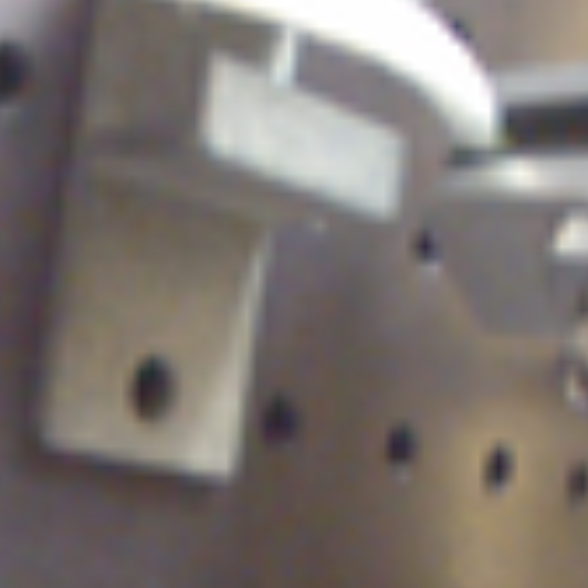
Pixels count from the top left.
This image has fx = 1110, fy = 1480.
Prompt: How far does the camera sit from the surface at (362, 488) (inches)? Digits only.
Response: 6.6

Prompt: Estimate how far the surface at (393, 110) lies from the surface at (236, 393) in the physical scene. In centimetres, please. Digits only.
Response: 4.4

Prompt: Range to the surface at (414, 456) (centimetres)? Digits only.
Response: 17.5

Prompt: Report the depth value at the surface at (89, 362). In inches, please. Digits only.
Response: 5.2

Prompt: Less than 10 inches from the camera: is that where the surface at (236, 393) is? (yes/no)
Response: yes

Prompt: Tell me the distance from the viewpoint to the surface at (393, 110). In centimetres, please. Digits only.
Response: 16.6

